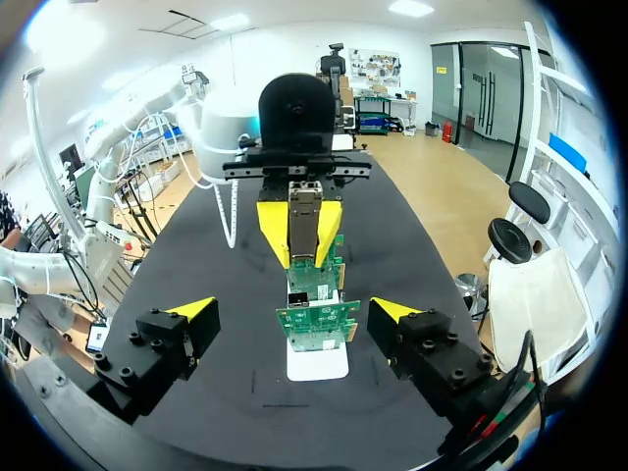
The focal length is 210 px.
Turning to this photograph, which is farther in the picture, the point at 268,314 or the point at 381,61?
the point at 381,61

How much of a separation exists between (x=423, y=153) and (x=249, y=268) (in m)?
3.280

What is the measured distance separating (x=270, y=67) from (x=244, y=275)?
13.310 feet

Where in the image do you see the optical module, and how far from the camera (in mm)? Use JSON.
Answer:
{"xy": [303, 220], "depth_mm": 99}

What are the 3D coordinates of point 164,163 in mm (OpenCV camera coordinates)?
(-2696, -1296, 3296)

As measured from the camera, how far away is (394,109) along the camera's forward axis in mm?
3463

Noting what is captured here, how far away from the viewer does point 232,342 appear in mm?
261

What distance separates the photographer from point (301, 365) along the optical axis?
22.8cm

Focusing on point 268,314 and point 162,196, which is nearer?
point 268,314

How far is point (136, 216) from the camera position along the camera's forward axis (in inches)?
52.73

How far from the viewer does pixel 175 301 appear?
12.63 inches

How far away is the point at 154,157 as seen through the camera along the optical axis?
12.416 ft

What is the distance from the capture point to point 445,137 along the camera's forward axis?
10.339 feet

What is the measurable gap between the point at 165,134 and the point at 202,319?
5209mm

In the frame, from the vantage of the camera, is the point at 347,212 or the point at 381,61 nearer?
the point at 347,212

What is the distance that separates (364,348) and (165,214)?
8.381 feet

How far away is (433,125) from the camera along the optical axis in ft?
10.735

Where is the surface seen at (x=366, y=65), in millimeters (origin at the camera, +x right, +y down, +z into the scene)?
(1273, -3189, 2943)
